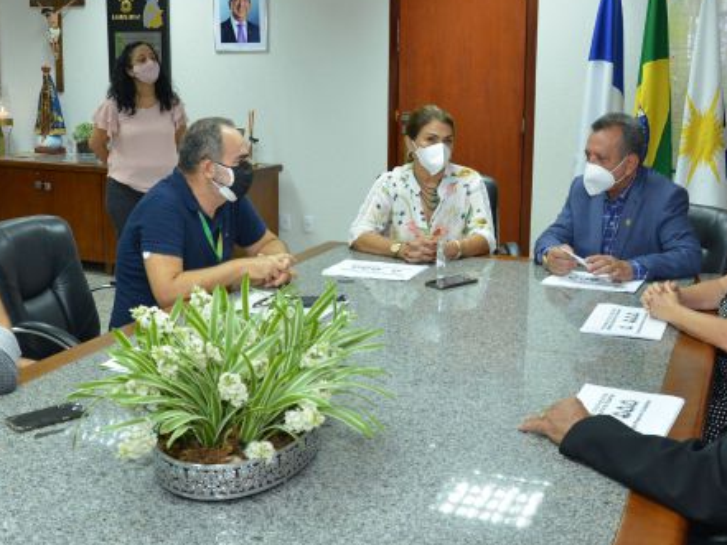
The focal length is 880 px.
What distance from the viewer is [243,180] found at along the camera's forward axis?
104 inches

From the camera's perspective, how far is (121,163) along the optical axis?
4.51 m

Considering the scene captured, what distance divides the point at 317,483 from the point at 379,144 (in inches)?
176

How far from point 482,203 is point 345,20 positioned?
2718 millimetres

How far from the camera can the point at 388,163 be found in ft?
18.6

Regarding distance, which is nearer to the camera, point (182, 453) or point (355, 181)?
point (182, 453)

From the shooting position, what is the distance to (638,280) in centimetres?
276

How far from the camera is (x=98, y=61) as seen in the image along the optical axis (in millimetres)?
6330

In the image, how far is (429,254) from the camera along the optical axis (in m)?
2.99

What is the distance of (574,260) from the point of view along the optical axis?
9.29 feet

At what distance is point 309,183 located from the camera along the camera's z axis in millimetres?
5914

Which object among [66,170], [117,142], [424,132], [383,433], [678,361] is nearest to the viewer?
[383,433]

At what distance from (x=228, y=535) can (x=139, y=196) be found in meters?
3.58

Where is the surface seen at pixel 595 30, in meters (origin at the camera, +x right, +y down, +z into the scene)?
(1.25, -1.30, 4.64)

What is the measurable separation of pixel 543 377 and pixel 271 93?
4423 mm

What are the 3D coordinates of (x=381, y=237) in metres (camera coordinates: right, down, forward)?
(0.07, -0.13, 3.17)

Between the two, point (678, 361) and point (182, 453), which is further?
point (678, 361)

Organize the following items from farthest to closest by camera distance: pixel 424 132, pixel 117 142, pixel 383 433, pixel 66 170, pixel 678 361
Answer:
pixel 66 170 → pixel 117 142 → pixel 424 132 → pixel 678 361 → pixel 383 433

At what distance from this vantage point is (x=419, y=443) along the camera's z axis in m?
1.48

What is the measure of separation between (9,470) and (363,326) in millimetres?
990

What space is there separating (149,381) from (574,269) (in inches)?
75.6

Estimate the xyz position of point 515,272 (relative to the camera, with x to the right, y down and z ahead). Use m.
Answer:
(0.51, 0.00, 2.90)

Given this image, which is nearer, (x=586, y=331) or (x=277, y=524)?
(x=277, y=524)
